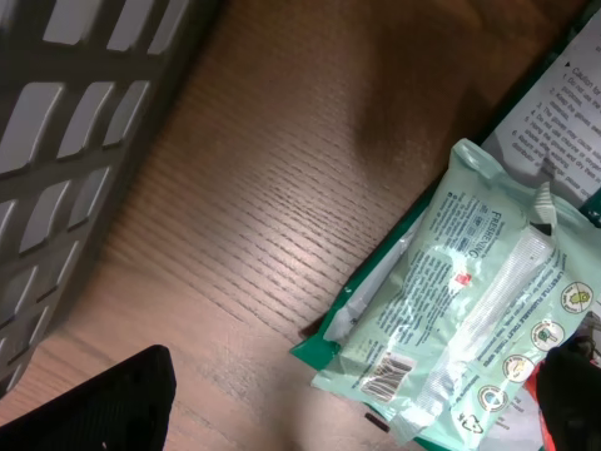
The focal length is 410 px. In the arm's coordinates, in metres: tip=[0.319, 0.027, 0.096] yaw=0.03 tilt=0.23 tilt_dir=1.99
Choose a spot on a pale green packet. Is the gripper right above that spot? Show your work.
Pale green packet: pixel (481, 301)
Where the gripper would land: (370, 241)
Error right in the picture ≈ 0.048 m
Error up in the picture ≈ -0.013 m
Picture right, in the arm's axes = (cos(yaw), sin(yaw)) = (cos(0.03), sin(0.03)) = (1.000, 0.030)
Picture up, in the arm's axes = (-sin(yaw), cos(yaw)) = (-0.030, 1.000)
Move = error right × picture right + error up × picture up = 0.048 × (1.000, 0.030) + (-0.013) × (-0.030, 1.000) = (0.048, -0.012) m
Goal = tip + move = (0.319, 0.027) + (0.048, -0.012) = (0.367, 0.015) m
Distance to move = √(0.048² + (-0.012)²) = 0.049 m
Lined up (within 0.02 m)? 0.049 ≥ 0.02, so no
